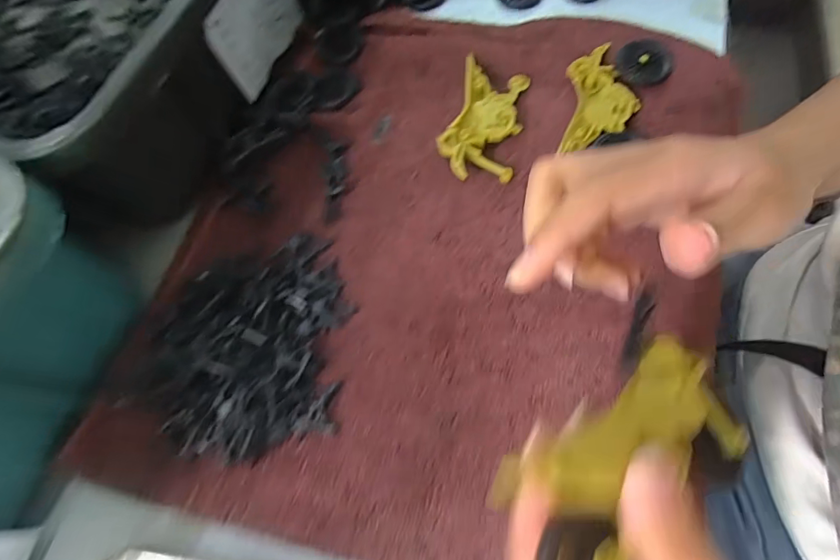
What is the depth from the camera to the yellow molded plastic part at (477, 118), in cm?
32.5
